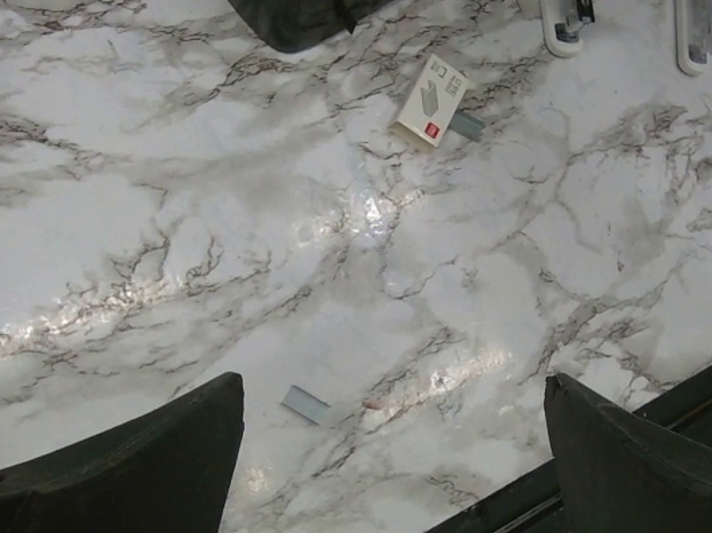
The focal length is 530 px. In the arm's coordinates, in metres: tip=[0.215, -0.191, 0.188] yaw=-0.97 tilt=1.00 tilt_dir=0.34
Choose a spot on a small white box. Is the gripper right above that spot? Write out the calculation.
Small white box: at (434, 102)
Going straight down, the gripper lands at: (299, 370)
Gap right in the picture: about 0.080 m
Gap up in the picture: about 0.170 m
Picture right, in the arm's axes = (cos(yaw), sin(yaw)) = (cos(-0.97), sin(-0.97)) = (0.565, -0.825)
Picture up, in the arm's axes = (-sin(yaw), cos(yaw)) = (0.825, 0.565)
Move = gap right * picture right + gap up * picture up = 0.080 * (0.565, -0.825) + 0.170 * (0.825, 0.565) = (0.185, 0.030) m
Goal = tip + move = (0.215, -0.191) + (0.185, 0.030) = (0.400, -0.161) m
Length of the move = sqrt(0.185^2 + 0.030^2) = 0.187 m
Lined up (within 0.02 m)? 0.187 >= 0.02, so no
